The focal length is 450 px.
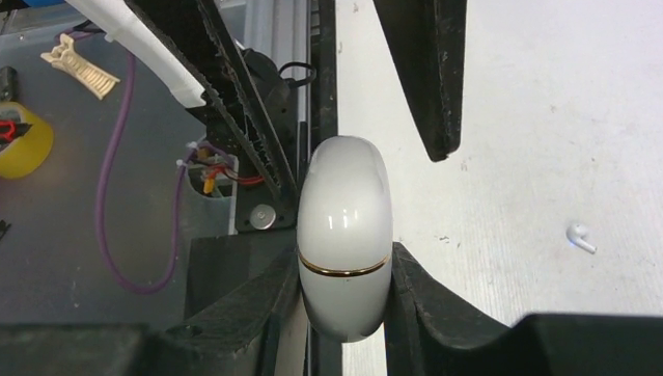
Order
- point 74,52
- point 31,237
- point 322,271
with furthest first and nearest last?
point 74,52 > point 31,237 > point 322,271

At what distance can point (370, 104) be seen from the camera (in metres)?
0.54

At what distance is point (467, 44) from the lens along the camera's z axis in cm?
54.8

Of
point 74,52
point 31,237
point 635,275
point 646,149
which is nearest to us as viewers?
point 635,275

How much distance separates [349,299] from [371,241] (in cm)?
1.4

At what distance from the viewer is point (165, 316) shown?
1.605ft

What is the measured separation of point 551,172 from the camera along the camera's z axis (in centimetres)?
45.6

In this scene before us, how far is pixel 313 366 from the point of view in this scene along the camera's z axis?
434 mm

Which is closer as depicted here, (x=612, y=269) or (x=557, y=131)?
(x=612, y=269)

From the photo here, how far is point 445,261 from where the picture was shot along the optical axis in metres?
0.44

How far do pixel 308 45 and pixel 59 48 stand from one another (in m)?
0.34

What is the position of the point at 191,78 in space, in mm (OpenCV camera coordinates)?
(-120, -95, 397)

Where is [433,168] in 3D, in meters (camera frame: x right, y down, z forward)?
(0.112, -0.021, 0.489)

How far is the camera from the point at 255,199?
51.6 cm

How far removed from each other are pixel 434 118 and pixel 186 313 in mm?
436

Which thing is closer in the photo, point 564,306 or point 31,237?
point 564,306

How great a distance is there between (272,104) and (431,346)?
1.260ft

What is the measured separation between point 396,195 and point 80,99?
0.48 m

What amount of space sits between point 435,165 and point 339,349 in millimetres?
217

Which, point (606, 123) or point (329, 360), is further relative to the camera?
point (606, 123)

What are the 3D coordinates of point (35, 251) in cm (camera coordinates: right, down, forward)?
(-36.3, 7.9, 56.7)

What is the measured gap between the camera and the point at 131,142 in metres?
0.60

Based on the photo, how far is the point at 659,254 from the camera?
39.9cm
